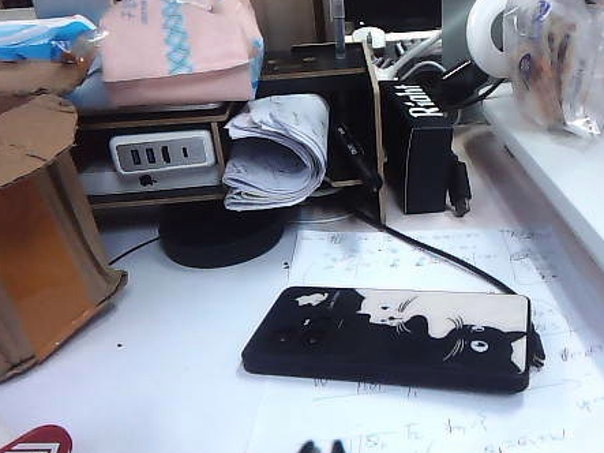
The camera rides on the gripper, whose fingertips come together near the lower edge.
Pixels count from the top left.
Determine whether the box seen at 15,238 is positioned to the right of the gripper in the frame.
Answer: No.
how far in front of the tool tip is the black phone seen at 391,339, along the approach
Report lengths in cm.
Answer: About 21 cm.
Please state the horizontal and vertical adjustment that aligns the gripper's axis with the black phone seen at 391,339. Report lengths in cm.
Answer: Right by 1 cm and down by 18 cm.
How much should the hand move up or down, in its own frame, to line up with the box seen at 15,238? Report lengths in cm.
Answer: Down by 12 cm.
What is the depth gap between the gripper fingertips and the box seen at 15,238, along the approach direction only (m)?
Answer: About 0.23 m.
